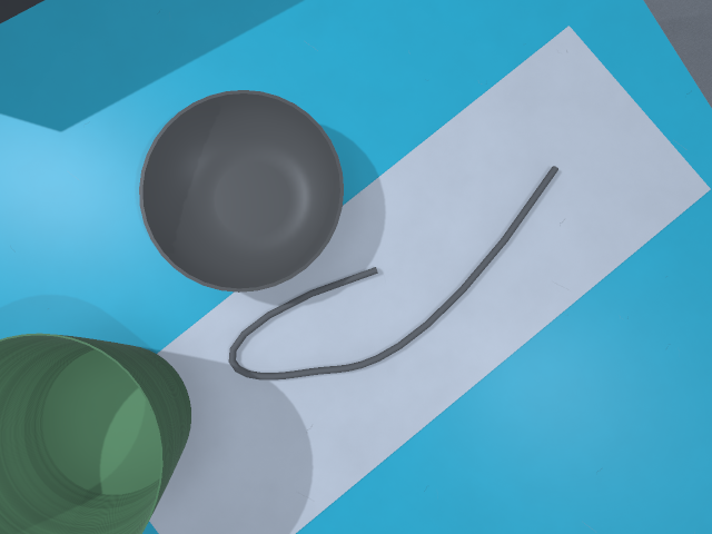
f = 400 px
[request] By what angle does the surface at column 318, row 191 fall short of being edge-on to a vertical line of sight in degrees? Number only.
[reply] 53
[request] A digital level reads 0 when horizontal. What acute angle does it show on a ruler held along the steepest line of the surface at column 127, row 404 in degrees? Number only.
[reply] 0
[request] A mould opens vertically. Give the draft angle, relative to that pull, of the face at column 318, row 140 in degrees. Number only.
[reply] 32
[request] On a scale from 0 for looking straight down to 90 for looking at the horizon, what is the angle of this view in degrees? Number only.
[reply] 3
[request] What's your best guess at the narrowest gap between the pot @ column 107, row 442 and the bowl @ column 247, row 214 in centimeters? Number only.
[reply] 7
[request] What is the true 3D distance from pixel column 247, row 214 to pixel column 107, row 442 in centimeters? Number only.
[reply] 23
